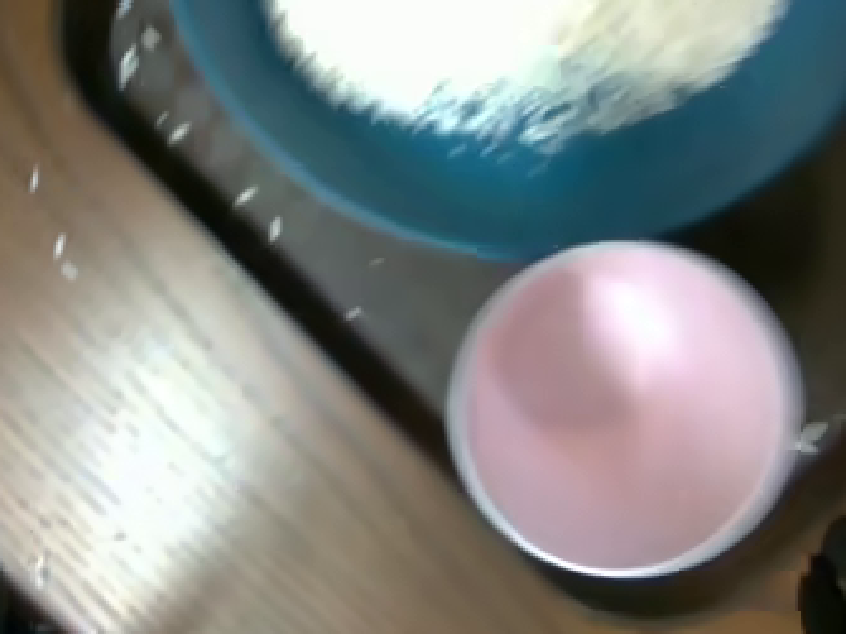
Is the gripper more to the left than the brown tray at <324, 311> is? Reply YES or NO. NO
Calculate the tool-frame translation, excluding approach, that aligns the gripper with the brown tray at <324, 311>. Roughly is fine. Move the gripper 1 in to the left and 2 in down.
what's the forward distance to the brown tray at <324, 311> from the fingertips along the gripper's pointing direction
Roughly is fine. The brown tray at <324, 311> is 7 in ahead.
